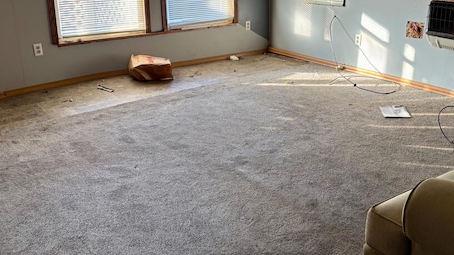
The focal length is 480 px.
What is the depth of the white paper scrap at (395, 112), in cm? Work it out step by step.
Edges: (380, 112), (408, 112)
Physical size ≈ 22.7 cm
Size in pixels = 408 − 380 = 28 px
Distance = focal length × physical size ÷ size in pixels = 480 × 22.7 ÷ 28 = 389.1 cm
